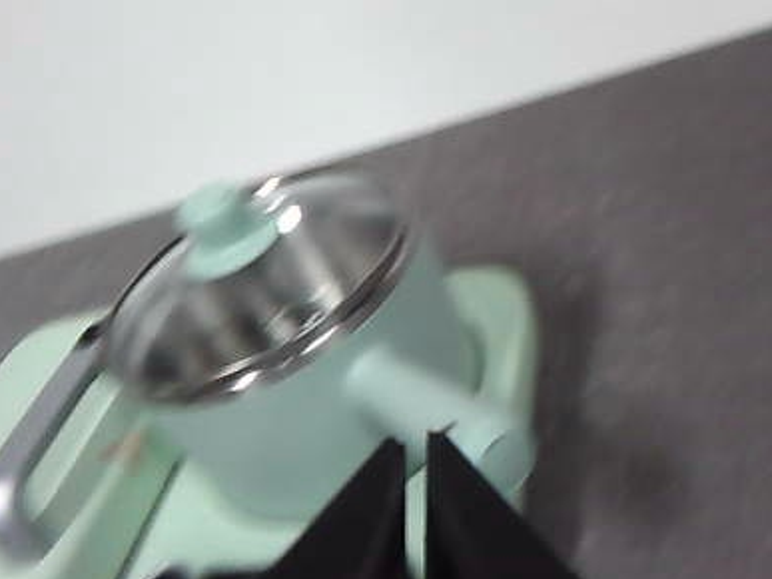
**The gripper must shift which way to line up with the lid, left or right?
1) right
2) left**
2)

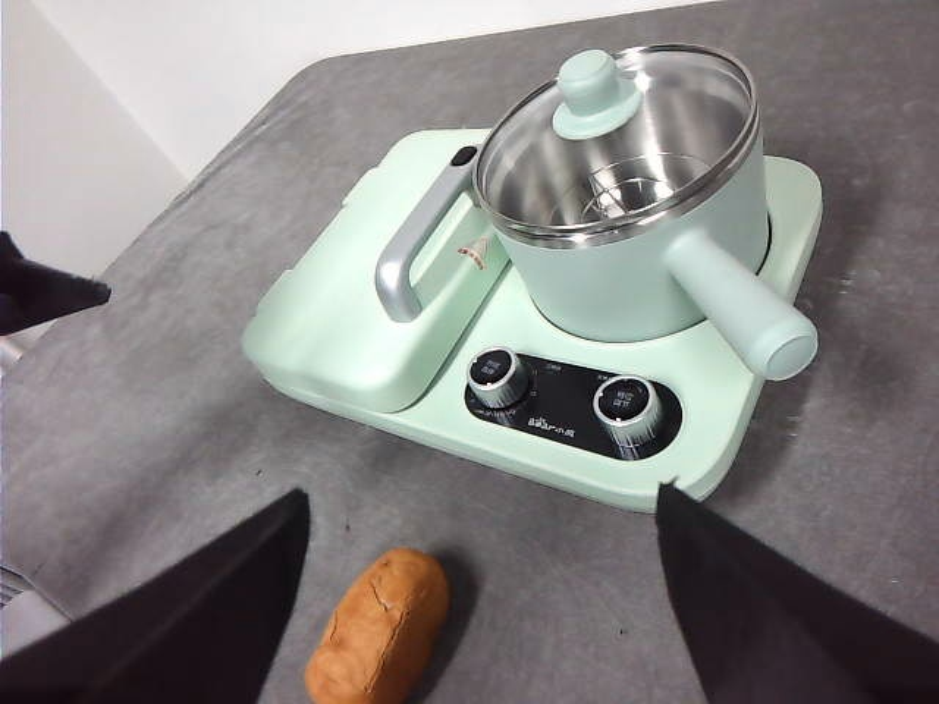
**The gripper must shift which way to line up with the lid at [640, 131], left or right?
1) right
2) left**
1)

